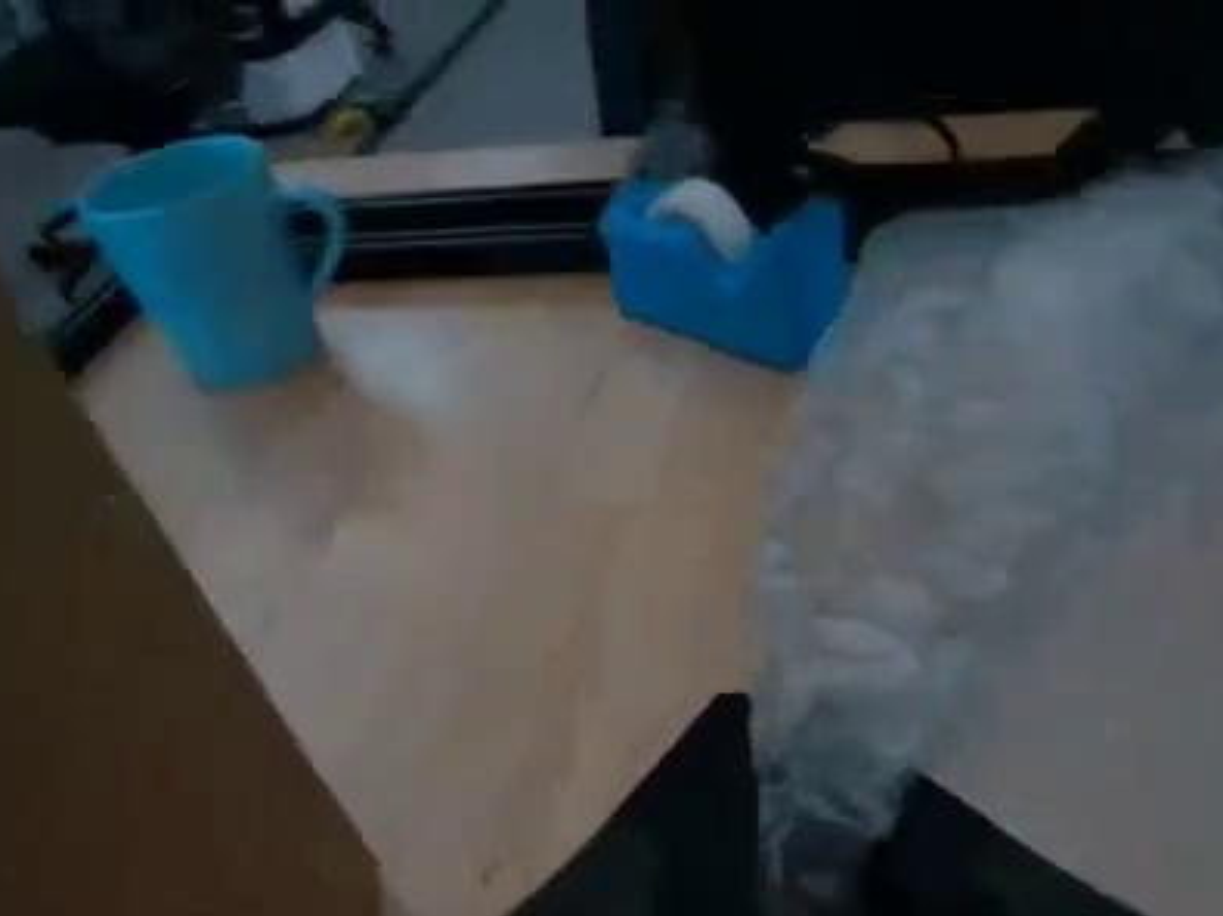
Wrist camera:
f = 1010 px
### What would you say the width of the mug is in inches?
3.9

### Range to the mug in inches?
17.2

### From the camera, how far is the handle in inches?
19.2

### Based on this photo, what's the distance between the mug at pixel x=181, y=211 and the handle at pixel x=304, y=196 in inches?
2.7

